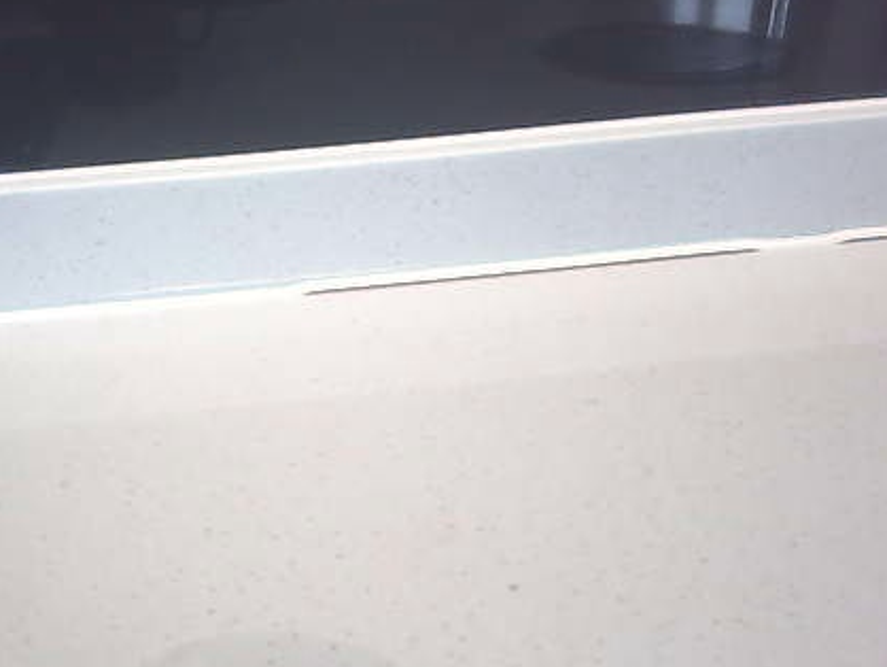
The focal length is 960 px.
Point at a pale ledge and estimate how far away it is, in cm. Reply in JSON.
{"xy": [302, 217], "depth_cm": 39.3}
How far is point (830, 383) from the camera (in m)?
0.316
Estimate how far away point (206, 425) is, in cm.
31.9
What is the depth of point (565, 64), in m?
0.394
